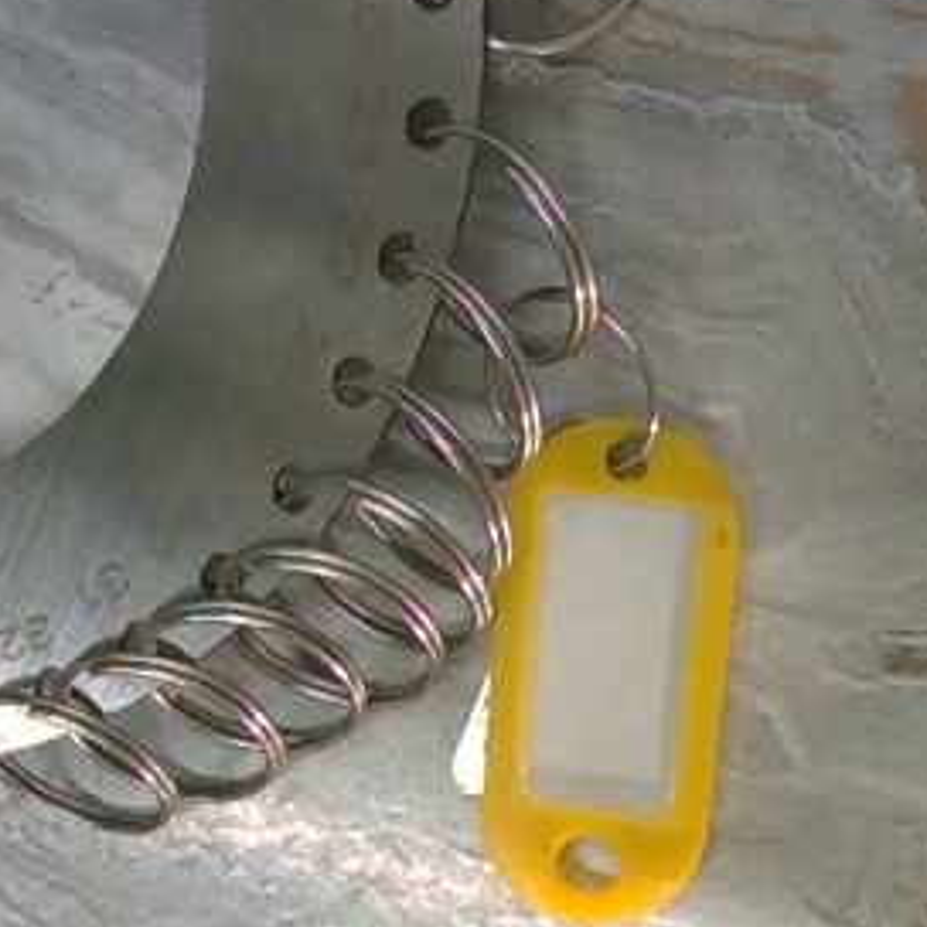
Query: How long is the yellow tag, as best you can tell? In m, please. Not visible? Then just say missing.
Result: Approx. 0.047m
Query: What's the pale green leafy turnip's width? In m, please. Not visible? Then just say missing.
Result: missing
